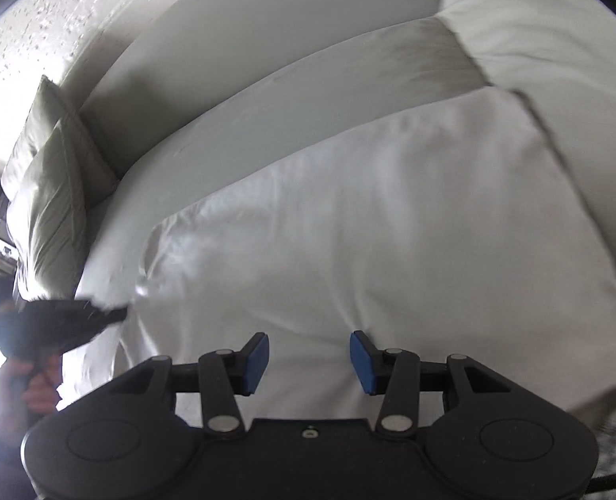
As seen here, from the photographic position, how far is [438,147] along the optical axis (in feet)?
0.663

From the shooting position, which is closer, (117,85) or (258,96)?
(258,96)

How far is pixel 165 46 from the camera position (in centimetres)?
45.3

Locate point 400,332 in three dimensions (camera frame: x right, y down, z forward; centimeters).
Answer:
(4.8, 4.2, 14.5)

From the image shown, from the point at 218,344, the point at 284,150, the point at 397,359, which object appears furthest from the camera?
the point at 284,150

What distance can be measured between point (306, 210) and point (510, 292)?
0.160m

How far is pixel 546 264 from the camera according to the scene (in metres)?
0.121

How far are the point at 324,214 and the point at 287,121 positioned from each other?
0.551 ft

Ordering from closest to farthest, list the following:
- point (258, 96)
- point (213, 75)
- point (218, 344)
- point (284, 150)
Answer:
1. point (218, 344)
2. point (284, 150)
3. point (258, 96)
4. point (213, 75)

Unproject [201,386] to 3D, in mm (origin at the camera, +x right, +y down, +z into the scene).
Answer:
(-29, 36, 69)

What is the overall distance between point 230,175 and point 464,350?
0.300 m

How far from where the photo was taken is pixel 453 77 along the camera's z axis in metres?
0.238

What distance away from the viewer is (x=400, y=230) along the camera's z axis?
0.180 meters

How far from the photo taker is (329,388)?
144 millimetres

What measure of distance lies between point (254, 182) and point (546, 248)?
261 millimetres

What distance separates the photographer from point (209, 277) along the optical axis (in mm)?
248

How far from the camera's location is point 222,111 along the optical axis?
45.0 cm

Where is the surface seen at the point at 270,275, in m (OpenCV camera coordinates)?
(-0.027, 0.018, 0.214)

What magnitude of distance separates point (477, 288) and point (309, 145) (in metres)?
0.211

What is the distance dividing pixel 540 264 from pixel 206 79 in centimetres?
59.9

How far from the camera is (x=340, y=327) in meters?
0.163

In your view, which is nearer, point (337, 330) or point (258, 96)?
point (337, 330)

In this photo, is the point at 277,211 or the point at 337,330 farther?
the point at 277,211
